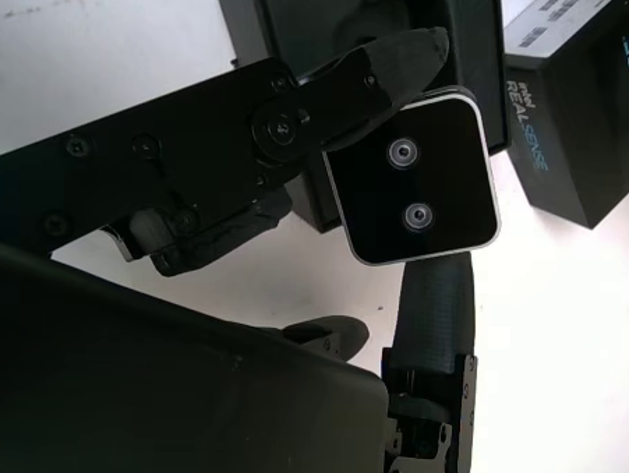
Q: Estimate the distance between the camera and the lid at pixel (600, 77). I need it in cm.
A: 21.9
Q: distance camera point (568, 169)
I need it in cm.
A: 23.1
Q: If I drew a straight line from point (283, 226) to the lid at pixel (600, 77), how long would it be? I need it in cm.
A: 14.4
